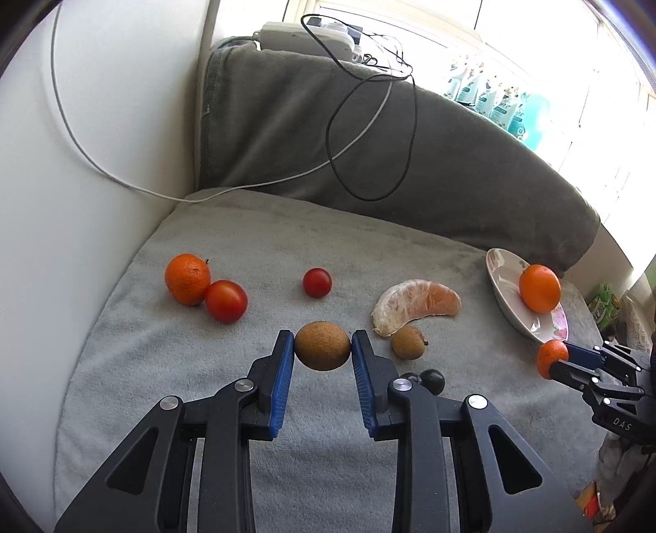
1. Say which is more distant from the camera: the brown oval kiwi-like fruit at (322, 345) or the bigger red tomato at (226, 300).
bigger red tomato
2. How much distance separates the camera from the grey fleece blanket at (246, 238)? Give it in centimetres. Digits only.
25.3
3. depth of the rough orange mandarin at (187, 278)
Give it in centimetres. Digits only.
16.7
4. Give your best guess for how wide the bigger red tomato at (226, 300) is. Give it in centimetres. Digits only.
3.3
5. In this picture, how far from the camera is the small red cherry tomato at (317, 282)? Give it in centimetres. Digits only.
21.4
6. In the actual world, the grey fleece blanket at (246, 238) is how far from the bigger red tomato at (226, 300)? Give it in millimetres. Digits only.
98
